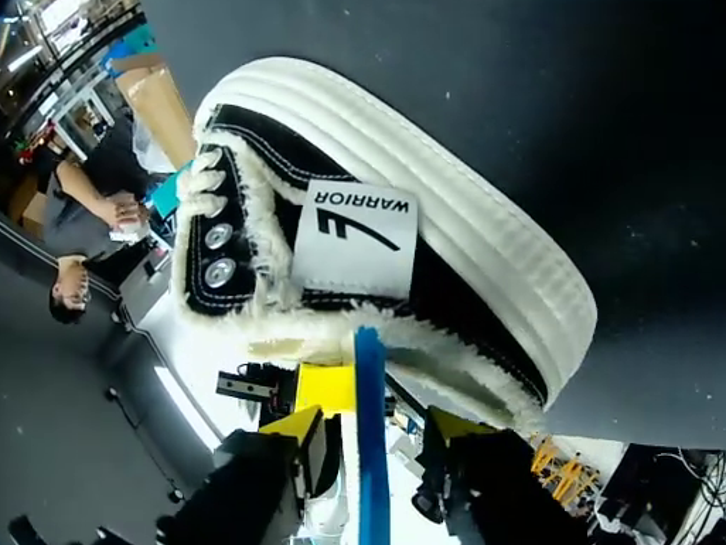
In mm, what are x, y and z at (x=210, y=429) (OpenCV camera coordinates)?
(-1884, 1870, 2900)

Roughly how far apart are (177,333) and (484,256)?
164.77 inches

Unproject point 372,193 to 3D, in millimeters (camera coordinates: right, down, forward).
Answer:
(3, -27, 100)

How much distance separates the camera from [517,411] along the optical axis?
0.088 m

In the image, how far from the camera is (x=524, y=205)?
8.7cm

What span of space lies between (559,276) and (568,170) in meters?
0.038

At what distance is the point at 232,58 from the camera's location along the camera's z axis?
156 millimetres

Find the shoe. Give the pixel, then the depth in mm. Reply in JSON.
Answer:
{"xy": [364, 238], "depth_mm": 97}

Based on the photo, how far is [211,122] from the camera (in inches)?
5.28

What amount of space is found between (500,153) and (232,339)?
4.17 inches

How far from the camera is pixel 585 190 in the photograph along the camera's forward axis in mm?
64

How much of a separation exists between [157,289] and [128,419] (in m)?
1.832

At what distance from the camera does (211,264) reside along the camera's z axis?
106mm

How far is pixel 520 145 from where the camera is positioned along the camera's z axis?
0.072 m

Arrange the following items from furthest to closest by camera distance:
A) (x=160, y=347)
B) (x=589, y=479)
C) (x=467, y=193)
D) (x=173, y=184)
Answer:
(x=160, y=347), (x=589, y=479), (x=173, y=184), (x=467, y=193)

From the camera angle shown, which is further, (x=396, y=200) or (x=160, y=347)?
(x=160, y=347)

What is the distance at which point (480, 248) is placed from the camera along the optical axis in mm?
92

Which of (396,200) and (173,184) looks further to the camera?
(173,184)
